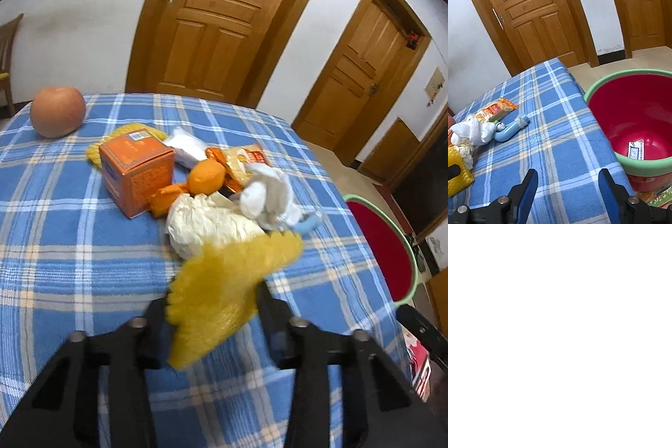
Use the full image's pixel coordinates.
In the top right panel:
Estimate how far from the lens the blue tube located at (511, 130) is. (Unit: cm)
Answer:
Roughly 23.1 centimetres.
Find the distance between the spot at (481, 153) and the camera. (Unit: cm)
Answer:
Roughly 23.8 centimetres.
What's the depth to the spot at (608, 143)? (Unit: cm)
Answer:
Roughly 16.4 centimetres.
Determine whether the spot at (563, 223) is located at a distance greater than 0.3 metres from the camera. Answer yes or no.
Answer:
No.
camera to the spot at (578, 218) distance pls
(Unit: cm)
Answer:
Roughly 10.9 centimetres.
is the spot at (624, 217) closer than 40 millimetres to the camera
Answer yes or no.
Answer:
No.
